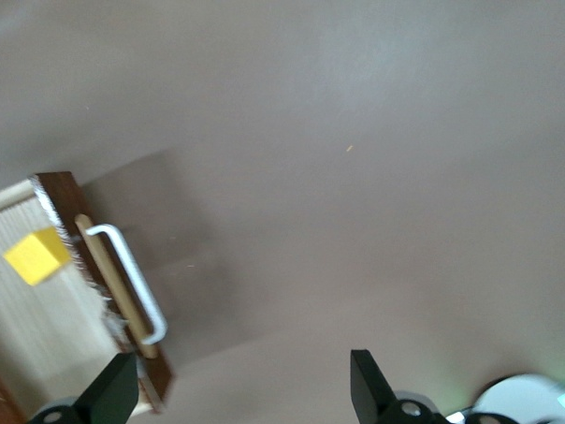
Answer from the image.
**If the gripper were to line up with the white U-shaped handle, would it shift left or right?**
left

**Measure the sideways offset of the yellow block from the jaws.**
left: 25.2 centimeters

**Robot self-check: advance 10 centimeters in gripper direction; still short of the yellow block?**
yep

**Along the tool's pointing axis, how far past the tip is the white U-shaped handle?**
29.2 centimeters

